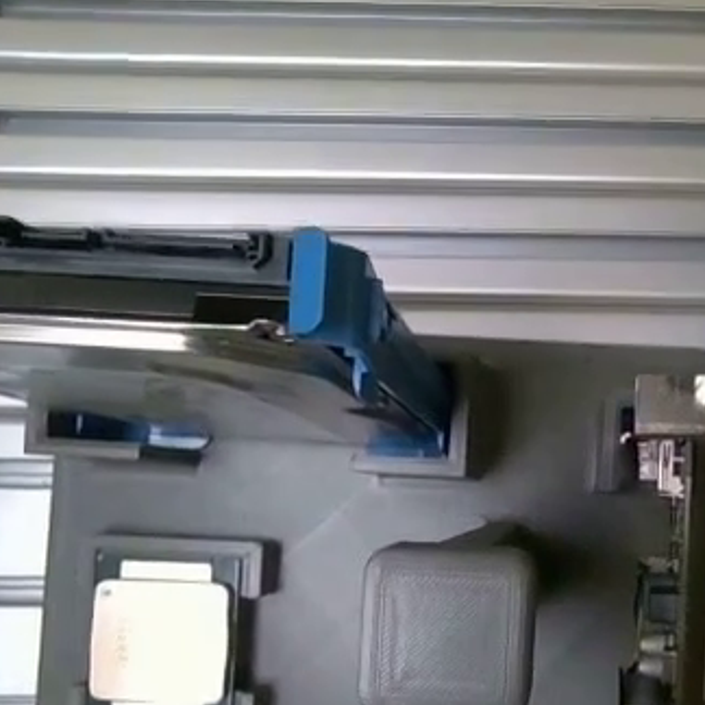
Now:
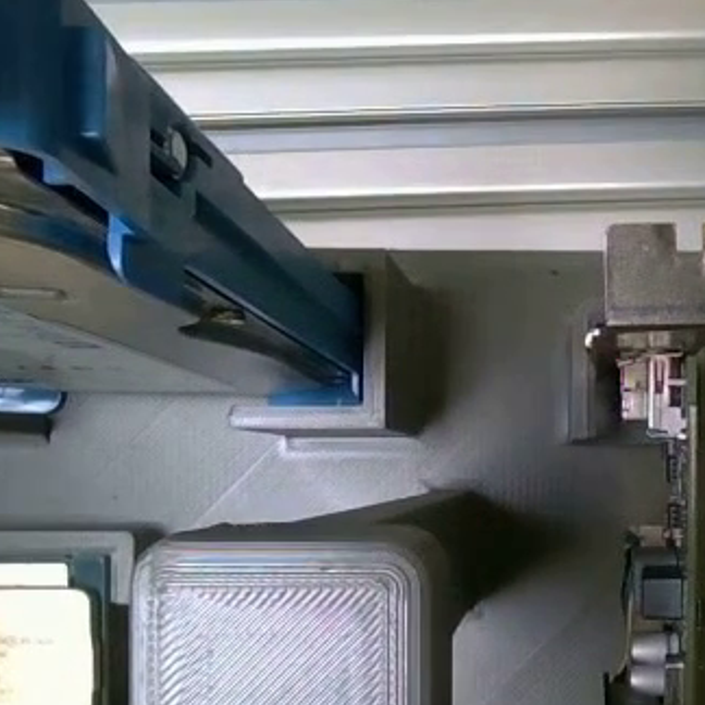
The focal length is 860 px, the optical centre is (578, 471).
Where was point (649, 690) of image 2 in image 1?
[651, 674]
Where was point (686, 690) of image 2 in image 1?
[677, 675]
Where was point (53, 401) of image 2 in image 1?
[202, 440]
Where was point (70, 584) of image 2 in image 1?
[213, 580]
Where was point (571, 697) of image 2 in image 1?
[586, 688]
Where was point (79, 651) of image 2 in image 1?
[217, 631]
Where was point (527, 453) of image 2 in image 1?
[562, 497]
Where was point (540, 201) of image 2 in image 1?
[581, 303]
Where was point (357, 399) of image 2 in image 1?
[443, 453]
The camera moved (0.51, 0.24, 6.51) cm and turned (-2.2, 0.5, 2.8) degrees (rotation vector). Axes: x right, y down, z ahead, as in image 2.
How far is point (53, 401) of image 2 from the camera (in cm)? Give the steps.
In image 1: (202, 440)
Lens distortion: too large to triangulate
Estimated depth: about 20.9 cm
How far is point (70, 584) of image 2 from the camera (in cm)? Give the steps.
In image 1: (213, 580)
Lens distortion: small
Without the rotation = (213, 580) rotated by (2.2, -0.5, -2.8) degrees = (211, 565)
Shift in x = 211 - 70 = 141 px
Pixels from centre = 211 - 578 = -367 px
Depth = (focal length * move right - pixels from centre * move ahead) / shift = (860 * 0.51 - (-367) * 6.51) / 141 = (438.6 - (-2389.17)) / 141 = 2827.77 / 141 = 20.1 cm
